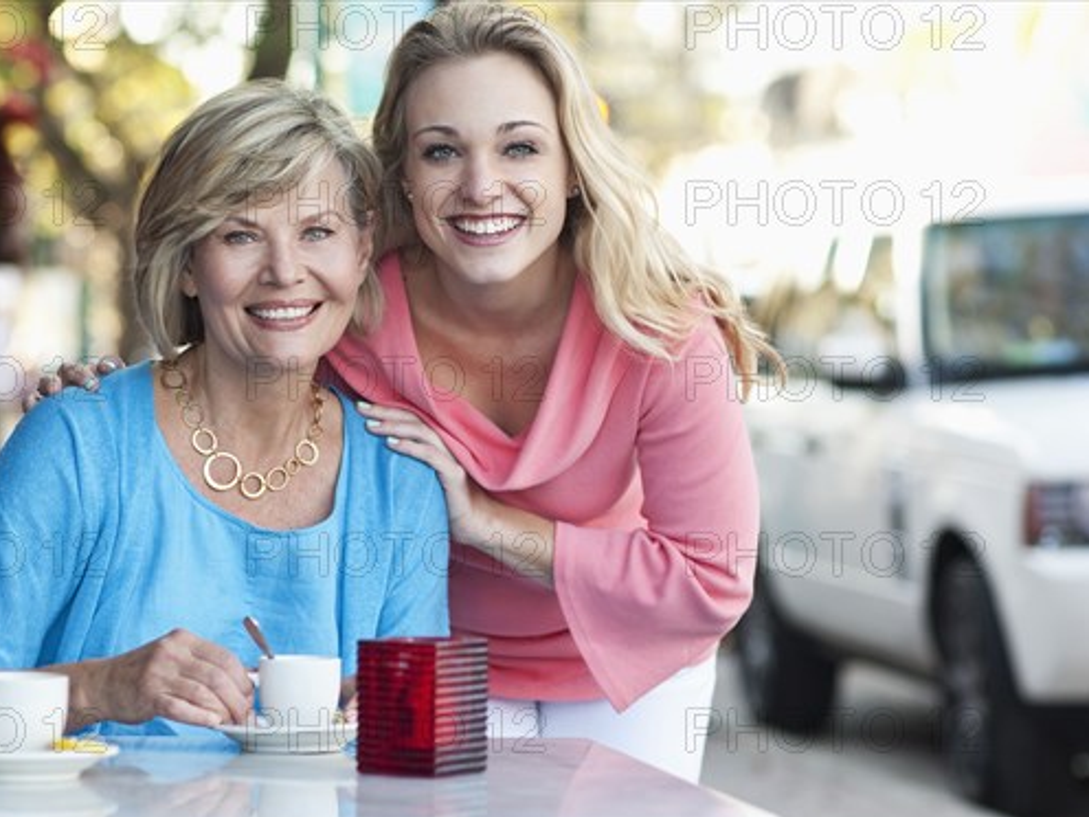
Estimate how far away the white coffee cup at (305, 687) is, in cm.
332.2
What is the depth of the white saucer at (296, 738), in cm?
330.1
